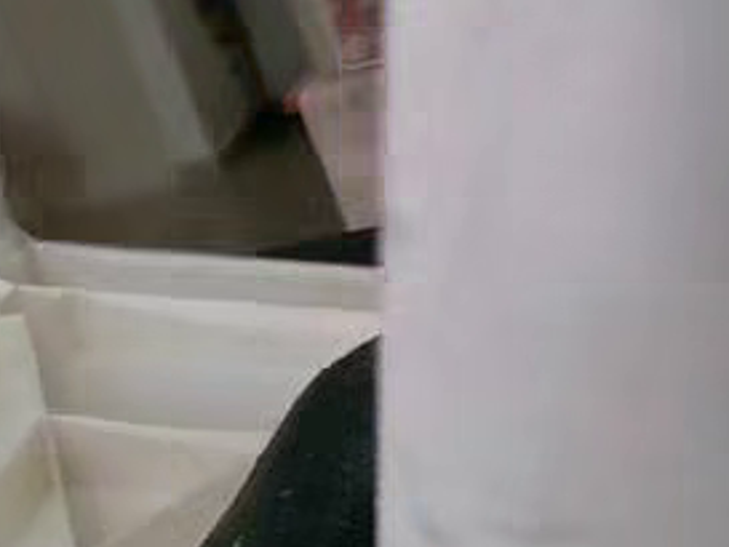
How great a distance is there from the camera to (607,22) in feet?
0.21

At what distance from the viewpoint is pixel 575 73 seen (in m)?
0.07

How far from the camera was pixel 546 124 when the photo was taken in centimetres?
6.8

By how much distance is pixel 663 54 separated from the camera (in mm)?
64

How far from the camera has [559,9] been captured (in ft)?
0.22

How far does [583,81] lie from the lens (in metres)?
0.07

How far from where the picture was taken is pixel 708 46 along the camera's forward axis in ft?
0.21

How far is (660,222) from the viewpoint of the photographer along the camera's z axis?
0.07m
